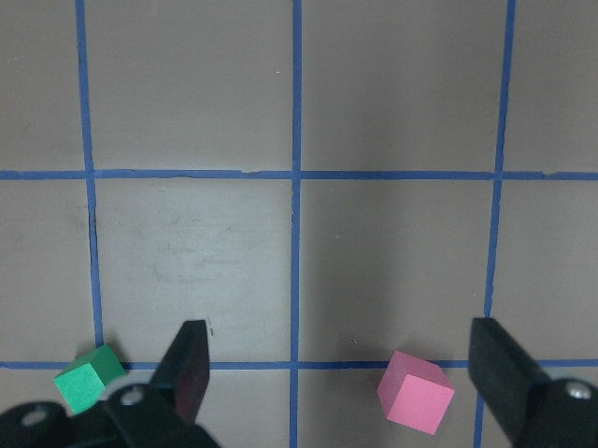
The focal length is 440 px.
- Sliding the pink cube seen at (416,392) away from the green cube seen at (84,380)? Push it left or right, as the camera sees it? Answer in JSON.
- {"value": "right"}
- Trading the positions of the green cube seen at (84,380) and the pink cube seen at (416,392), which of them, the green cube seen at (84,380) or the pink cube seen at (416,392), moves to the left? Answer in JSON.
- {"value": "the pink cube"}
